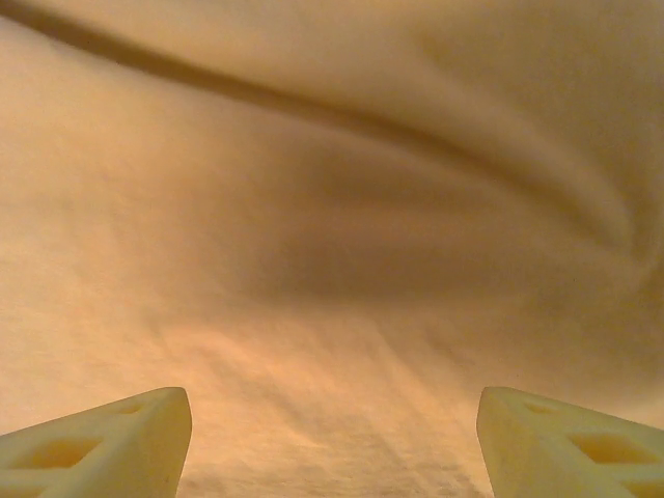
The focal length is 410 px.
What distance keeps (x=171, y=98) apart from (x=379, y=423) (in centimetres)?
12.7

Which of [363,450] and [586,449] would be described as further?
[363,450]

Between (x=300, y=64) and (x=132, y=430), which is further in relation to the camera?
(x=300, y=64)

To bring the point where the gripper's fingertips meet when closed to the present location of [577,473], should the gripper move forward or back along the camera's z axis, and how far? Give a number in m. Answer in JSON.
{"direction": "back", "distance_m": 0.034}

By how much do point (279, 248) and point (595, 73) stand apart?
0.104 metres

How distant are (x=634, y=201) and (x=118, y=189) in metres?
0.162

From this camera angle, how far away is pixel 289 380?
0.453ft

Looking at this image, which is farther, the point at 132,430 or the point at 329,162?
the point at 329,162

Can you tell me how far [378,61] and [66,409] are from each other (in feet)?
0.556

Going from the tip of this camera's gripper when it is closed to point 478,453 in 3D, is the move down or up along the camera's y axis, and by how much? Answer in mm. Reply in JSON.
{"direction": "down", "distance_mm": 29}

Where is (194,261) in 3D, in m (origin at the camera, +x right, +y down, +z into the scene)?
(-0.047, 0.003, 0.139)

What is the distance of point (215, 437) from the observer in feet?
0.480

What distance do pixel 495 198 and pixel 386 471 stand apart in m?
0.096

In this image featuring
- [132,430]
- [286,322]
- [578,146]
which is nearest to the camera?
[132,430]

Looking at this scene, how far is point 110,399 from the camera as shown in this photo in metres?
0.152

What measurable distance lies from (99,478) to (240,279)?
0.081 m

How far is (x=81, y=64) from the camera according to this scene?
0.452 feet

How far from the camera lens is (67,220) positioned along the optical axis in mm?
146

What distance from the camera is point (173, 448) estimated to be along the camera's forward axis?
8.6 centimetres

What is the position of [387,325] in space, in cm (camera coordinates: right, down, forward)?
(1.8, 2.3, 13.0)

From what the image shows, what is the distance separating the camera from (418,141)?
12.1 centimetres

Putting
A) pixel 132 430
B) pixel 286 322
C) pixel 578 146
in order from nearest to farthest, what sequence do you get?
pixel 132 430, pixel 578 146, pixel 286 322

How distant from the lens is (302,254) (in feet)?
0.434

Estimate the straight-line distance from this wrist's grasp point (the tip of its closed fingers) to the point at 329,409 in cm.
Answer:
4.7

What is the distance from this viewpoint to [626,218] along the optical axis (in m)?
0.114

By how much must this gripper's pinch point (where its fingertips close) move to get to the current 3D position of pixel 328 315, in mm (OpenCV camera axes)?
(-2, -15, 40)

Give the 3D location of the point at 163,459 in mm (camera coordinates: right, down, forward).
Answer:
(-34, 41, 81)
